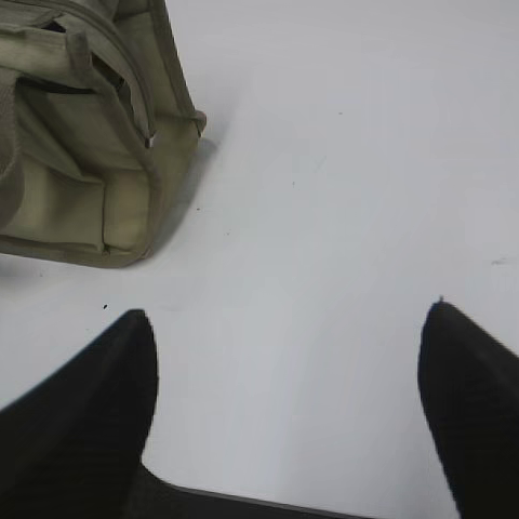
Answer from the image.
Should the TCP slide left or right to align with the bag seen at (74, 129)?
Answer:
left
I need the approach-axis distance from the fingertips to the bag seen at (74, 129). Report lengths in inches. Number only.
Answer:
6.8
tell me up or down in the wrist image to point at the bag seen at (74, 129)
Answer:
up
